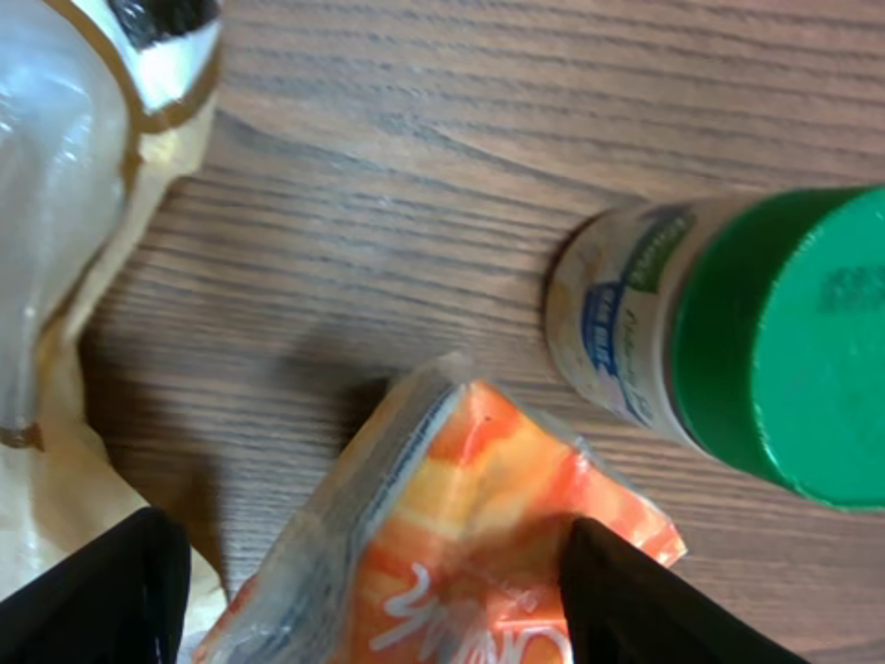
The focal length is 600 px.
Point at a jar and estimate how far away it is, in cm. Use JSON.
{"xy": [751, 312], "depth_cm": 11.3}
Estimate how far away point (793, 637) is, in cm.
23.4
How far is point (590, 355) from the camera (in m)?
0.164
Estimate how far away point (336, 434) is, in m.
0.185
